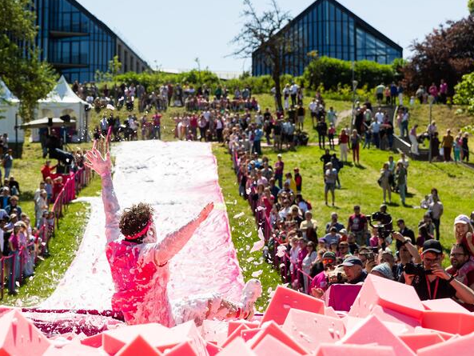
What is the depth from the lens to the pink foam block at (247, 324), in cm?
475.8
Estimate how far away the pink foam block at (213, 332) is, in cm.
552.7
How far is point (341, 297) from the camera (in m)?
7.58
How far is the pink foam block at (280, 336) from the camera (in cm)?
395.9
